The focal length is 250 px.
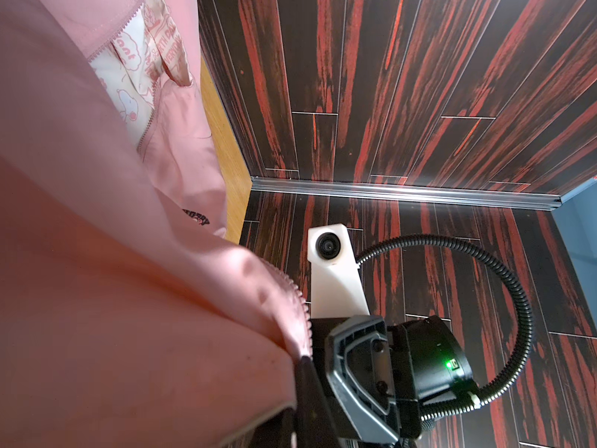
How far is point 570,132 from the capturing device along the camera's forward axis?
0.564 metres

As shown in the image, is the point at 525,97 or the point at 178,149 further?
the point at 525,97

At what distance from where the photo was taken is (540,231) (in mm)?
757

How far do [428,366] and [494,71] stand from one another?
51.3cm

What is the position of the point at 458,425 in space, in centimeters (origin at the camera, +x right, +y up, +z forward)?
(36.2, -42.7, 57.4)

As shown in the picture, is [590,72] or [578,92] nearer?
[590,72]

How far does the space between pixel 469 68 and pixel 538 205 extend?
21.64 inches

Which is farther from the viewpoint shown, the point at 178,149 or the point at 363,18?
the point at 363,18

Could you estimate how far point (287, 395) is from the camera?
0.245 ft

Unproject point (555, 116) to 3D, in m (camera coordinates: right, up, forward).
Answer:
(0.525, 0.206, 0.534)

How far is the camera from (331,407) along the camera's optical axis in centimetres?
13.4

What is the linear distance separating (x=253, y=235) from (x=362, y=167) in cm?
38.8

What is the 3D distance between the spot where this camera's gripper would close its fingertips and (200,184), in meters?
0.335

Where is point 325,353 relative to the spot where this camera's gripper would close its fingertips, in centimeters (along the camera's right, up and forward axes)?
(1.9, -1.6, 4.9)

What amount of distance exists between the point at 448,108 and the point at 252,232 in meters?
0.592

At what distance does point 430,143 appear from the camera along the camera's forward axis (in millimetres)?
644

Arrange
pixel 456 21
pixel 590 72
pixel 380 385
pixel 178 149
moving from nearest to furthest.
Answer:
pixel 380 385 → pixel 178 149 → pixel 456 21 → pixel 590 72

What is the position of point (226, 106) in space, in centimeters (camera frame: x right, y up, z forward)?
(-17.8, 27.0, 61.9)

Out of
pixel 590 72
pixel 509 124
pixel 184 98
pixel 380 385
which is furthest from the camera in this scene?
pixel 509 124

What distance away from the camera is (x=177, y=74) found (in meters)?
0.309

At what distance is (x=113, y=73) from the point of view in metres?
0.280

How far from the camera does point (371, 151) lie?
0.691 m

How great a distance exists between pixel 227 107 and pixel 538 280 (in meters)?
0.923

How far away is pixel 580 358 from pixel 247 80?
0.985m

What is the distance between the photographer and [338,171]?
2.569 ft

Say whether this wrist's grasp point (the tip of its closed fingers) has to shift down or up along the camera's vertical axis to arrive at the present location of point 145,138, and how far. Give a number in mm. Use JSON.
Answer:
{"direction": "up", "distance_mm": 160}

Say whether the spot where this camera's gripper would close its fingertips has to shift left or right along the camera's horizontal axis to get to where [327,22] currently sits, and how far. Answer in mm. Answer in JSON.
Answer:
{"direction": "right", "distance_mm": 52}
